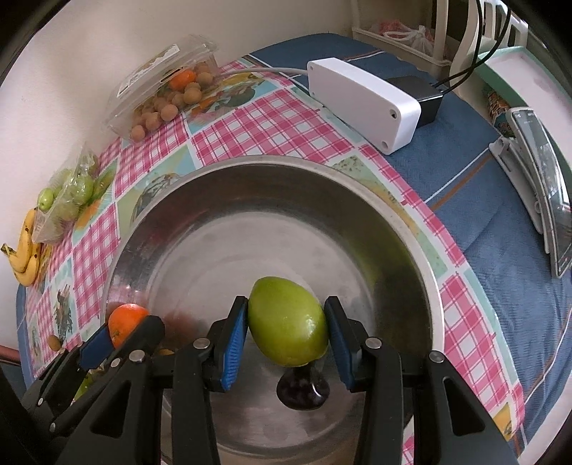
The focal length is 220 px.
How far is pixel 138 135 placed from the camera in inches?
9.29

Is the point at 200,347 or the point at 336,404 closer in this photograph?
the point at 200,347

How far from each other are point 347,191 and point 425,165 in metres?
0.094

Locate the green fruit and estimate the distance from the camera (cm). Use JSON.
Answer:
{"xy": [282, 314], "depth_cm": 9.8}

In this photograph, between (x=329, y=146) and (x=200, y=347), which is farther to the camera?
(x=329, y=146)

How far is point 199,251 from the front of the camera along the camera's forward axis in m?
0.158

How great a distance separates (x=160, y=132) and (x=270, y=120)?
166 mm

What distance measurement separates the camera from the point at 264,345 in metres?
0.101

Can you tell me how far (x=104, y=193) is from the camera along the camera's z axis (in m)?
0.224

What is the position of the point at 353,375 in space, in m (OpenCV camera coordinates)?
(0.024, 0.046, 0.065)

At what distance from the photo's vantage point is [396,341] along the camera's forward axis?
10.4 cm

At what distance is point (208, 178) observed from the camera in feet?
0.474

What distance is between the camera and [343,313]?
9.8 cm

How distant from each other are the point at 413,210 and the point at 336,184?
0.066m

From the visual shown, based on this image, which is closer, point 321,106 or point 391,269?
point 391,269

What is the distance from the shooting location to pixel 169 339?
0.465 ft

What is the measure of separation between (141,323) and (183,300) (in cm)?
4.4

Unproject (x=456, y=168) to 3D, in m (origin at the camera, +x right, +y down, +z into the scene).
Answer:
(0.149, -0.067, 0.139)
